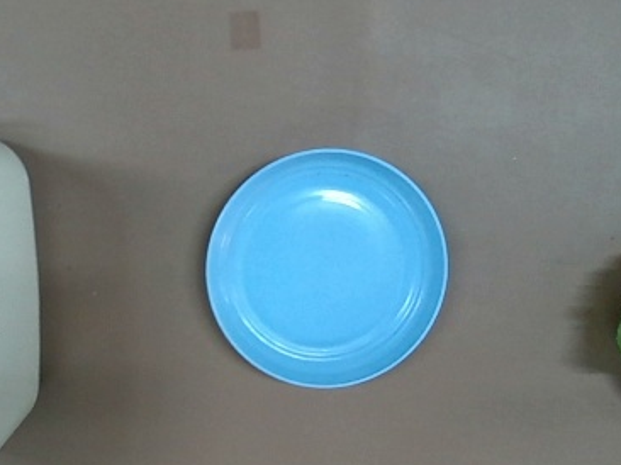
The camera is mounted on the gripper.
In the real world, how wide is the blue plate seen at (x=328, y=263)? I need it in mm.
198 millimeters.
